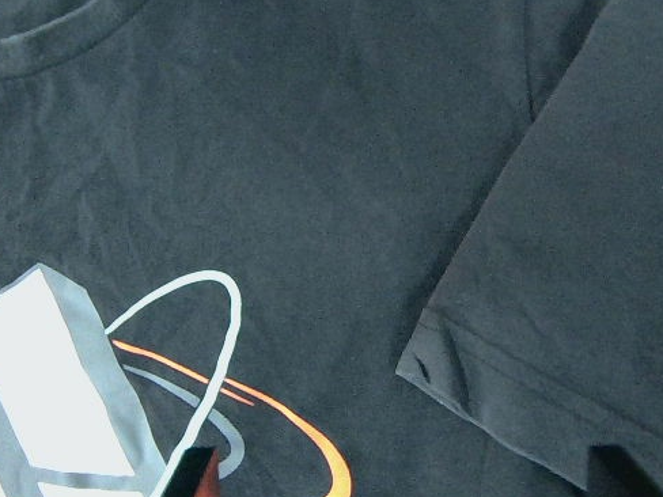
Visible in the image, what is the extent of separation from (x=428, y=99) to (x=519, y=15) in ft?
0.146

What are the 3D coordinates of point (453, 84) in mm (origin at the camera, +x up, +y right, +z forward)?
(59, 44, 224)

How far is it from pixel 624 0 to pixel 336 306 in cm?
14.6

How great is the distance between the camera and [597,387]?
0.630 ft

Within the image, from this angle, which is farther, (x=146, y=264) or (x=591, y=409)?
(x=146, y=264)

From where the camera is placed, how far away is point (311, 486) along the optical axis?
0.219 meters

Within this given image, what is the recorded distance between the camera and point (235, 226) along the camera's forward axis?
23.1 cm

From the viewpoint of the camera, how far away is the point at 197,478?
128 mm

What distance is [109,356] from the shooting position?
0.233 metres

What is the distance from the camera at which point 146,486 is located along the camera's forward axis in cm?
22.6

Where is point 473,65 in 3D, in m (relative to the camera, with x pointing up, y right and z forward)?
(0.066, 0.051, 0.223)

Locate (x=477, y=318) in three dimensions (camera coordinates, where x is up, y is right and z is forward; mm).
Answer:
(-23, 48, 206)

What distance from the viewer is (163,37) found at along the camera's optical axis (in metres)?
0.241

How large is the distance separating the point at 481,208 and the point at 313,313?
0.069 meters

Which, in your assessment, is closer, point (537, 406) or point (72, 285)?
point (537, 406)

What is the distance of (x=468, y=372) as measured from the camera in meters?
0.205

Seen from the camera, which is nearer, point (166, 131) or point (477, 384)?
point (477, 384)

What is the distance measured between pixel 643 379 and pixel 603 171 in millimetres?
67

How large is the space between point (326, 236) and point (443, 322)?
0.051 meters

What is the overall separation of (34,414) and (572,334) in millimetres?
191

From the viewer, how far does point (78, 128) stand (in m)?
0.243
